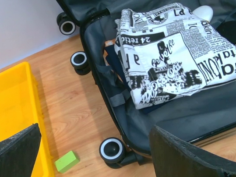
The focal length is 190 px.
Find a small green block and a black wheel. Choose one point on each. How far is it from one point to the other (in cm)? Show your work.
Small green block: pixel (66, 161), depth ≈ 42.3 cm
Black wheel: pixel (111, 150), depth ≈ 38.1 cm
Difference in the image plane ≈ 10.4 cm
Depth difference = 42.3 - 38.1 = 4.2 cm
Total distance = √(difference in the image plane² + depth difference²) = √(10.4² + 4.2²) = 11.2 cm
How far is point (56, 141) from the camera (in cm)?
48.3
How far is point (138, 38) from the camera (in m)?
0.438
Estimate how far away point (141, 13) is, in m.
0.481
